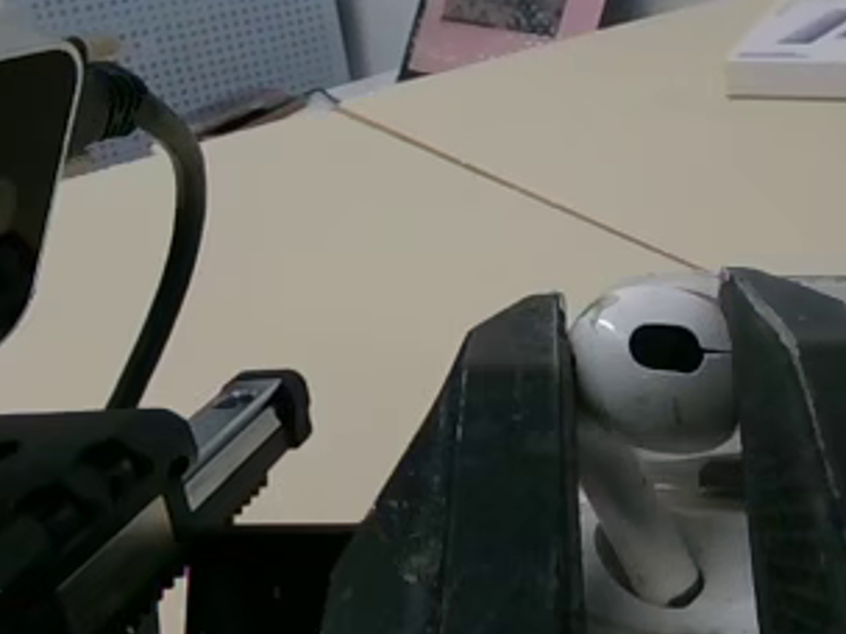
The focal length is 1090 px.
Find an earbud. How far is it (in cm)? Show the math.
Location: (649, 346)
Edge pixels: (646, 284), (667, 605)
Span in the image = √((667 − 646)² + (605 − 284)²) = 322 px
Physical span ≈ 2.8 cm
Distance = focal length × physical span ÷ span in the image = 1090 × 2.8 ÷ 322 = 9.5 cm
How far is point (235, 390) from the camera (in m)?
0.171
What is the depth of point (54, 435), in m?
0.131
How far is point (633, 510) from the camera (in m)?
0.092
